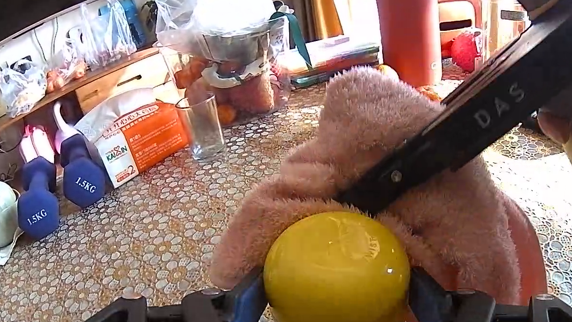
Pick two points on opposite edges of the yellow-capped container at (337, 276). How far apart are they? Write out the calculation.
Actual size ~ 5.1 cm
Opposite edges: (266, 292), (407, 292)
Apparent size = 407 - 266 = 141 px
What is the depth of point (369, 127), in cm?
16.1
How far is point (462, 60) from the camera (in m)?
0.624
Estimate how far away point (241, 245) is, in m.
0.157
